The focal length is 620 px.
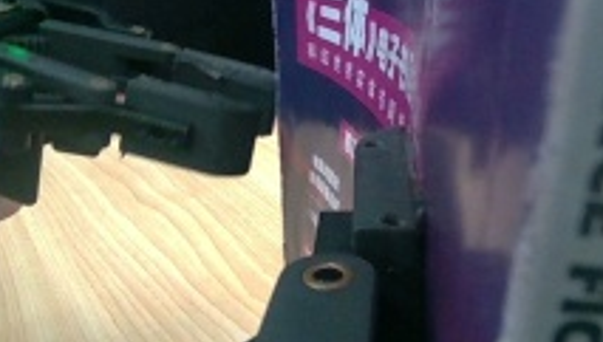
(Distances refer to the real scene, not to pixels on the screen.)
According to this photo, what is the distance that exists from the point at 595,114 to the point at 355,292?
4.0cm

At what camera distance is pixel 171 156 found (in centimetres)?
19.1

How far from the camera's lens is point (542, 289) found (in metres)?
0.040

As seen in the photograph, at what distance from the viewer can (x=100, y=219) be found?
43.0cm

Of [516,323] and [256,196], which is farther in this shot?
[256,196]

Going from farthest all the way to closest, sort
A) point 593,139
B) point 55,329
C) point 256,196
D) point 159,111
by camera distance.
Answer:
point 256,196 → point 55,329 → point 159,111 → point 593,139

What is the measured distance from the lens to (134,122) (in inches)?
7.40

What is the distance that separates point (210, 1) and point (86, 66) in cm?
114.9

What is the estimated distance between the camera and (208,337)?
1.090ft

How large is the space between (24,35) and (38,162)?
0.051 m

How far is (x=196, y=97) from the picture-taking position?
18.9 cm

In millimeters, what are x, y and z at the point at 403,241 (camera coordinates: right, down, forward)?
(13, 9, 77)

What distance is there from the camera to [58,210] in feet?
1.452

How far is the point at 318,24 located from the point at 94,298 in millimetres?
269

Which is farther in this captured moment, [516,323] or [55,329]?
[55,329]

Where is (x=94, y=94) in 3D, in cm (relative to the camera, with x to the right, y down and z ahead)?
(-5.8, -2.2, 18.5)

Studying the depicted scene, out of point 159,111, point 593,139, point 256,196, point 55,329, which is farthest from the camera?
point 256,196

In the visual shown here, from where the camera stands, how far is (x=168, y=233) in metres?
0.410

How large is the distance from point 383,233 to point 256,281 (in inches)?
11.63

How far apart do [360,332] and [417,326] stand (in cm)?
2.0

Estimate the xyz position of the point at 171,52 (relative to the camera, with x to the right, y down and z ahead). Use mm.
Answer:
(-47, -44, 235)

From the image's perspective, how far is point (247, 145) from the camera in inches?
7.59
